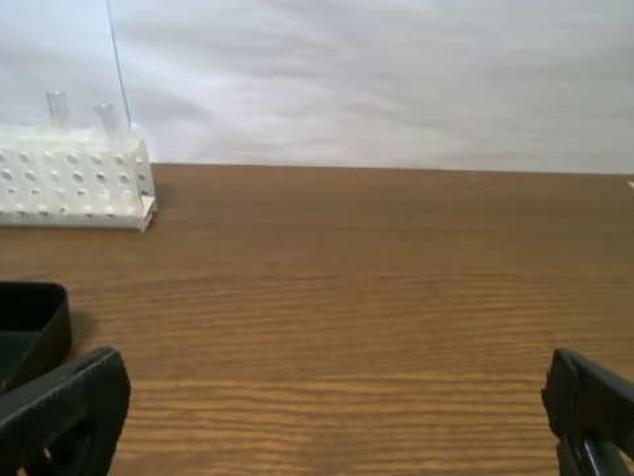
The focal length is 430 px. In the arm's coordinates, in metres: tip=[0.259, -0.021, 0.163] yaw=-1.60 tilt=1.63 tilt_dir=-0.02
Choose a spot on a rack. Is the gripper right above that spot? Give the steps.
Rack: at (48, 179)
Spot straight below the gripper: below the image
Offset right in the image ≈ -0.297 m
Offset up in the image ≈ 0.301 m
Image right, in the arm's axes = (cos(yaw), sin(yaw)) = (cos(-1.60), sin(-1.60)) = (-0.029, -1.000)
Image up, in the arm's axes = (-sin(yaw), cos(yaw)) = (1.000, -0.029)
Move = offset right * image right + offset up * image up = -0.297 * (-0.029, -1.000) + 0.301 * (1.000, -0.029) = (0.310, 0.288) m
Target = tip + move = (0.259, -0.021) + (0.310, 0.288) = (0.569, 0.267) m
Distance to move = sqrt(0.310^2 + 0.288^2) = 0.423 m
Lined up (within 0.02 m)? 0.423 >= 0.02, so no
